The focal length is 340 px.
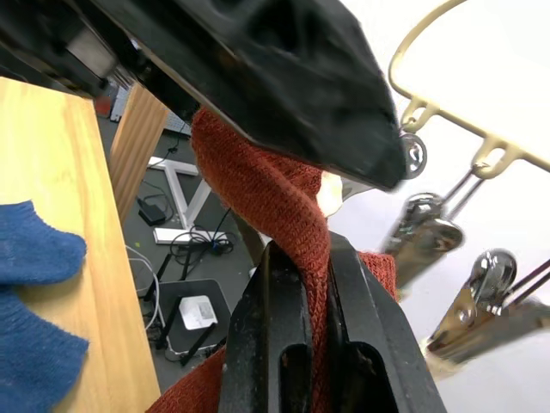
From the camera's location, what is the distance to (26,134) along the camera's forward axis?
1.274ft

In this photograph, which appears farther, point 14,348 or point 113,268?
point 113,268

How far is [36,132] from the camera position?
1.318 ft

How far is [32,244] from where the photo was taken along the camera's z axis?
0.273 meters

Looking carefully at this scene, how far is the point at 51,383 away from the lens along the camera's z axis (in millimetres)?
213

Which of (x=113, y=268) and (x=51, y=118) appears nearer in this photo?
(x=113, y=268)

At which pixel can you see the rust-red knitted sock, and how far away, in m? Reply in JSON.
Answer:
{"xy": [272, 202], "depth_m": 0.067}

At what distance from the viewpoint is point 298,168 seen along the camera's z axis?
7.2 centimetres

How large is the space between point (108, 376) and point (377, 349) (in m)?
0.250

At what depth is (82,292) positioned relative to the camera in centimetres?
27.9

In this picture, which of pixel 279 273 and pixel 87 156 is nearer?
pixel 279 273

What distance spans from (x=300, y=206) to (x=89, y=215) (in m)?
0.338

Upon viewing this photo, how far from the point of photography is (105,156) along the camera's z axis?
43.5 centimetres

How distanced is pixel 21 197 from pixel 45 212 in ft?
0.087

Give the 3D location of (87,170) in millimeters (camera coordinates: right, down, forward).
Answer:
(-222, -40, 395)

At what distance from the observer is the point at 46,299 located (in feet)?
0.844

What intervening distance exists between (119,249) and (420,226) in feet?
0.920

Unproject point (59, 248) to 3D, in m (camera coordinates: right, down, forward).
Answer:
(-0.181, 0.037, 0.281)
